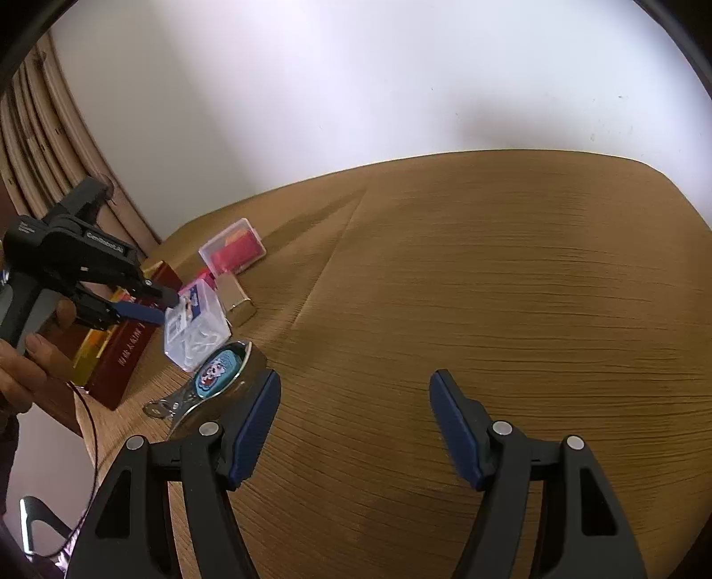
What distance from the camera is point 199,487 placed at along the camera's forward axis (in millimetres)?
48

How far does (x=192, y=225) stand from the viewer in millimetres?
651

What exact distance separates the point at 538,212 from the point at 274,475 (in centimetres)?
28.2

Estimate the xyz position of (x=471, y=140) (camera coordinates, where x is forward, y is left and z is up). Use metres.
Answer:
(0.326, -0.172, 0.239)

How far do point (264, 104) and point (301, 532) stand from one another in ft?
1.871

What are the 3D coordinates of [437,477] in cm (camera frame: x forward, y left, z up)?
(10.3, -3.8, -7.9)

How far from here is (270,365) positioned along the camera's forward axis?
0.186 metres

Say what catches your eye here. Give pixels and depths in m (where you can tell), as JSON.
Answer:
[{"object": "clear box", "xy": [200, 325]}, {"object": "clipper", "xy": [218, 370], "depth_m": 0.168}, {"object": "tin", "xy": [129, 352], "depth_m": 0.257}]

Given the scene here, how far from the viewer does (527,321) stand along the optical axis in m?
0.138

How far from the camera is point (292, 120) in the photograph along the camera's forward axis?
39.9cm

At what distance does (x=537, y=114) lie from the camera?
24.9cm

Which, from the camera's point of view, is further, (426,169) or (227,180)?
(227,180)

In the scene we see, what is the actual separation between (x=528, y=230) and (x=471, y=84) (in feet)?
0.826

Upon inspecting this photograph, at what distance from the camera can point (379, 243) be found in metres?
0.241

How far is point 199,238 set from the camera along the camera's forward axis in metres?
0.510

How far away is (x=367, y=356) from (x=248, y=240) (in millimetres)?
205

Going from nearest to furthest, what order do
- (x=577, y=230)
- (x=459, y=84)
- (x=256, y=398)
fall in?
(x=256, y=398) < (x=577, y=230) < (x=459, y=84)

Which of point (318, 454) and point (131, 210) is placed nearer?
point (318, 454)
